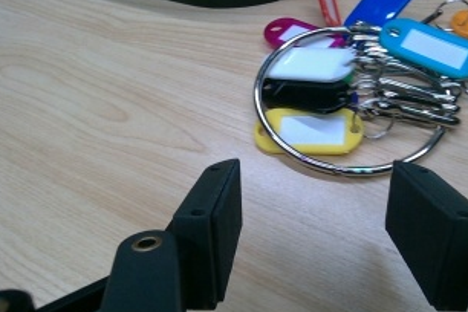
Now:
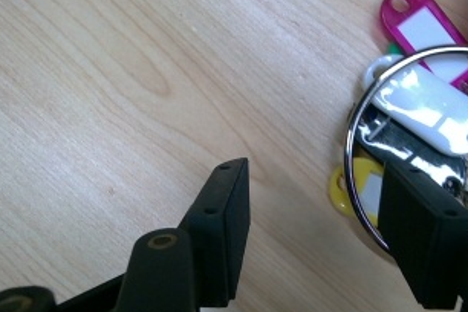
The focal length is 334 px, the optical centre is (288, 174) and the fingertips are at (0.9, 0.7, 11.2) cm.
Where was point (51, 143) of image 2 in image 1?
[38, 169]
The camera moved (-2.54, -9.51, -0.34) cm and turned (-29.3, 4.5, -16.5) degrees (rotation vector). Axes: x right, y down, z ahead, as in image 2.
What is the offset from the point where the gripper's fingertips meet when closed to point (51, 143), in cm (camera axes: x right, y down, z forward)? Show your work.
Match in image 1: (38, 169)
Lens distortion: small
With the camera's turn undone = (38, 169) rotated by (29.3, -4.5, 16.5) degrees = (-28, -133)
Parallax in y = -133 - 143 = -276 px
Pixels from centre = -133 - 174 = -307 px
Depth = (focal length × move down - pixels from centre × move ahead) / parallax = (334 × (-9.51) - (-307) × (-0.34)) / (-276) = (-3176.34 - 104.38) / (-276) = -3280.72 / (-276) = 11.9 cm
Right of the camera ≈ -8.6 cm
Down from the camera ≈ -1.1 cm
From the fingertips = (right, down, depth) - fingertips = (-8.6, -1.1, 11.9) - (0.9, 0.7, 11.2) = (-9.5, -1.8, 0.7) cm
Between the fingers? no
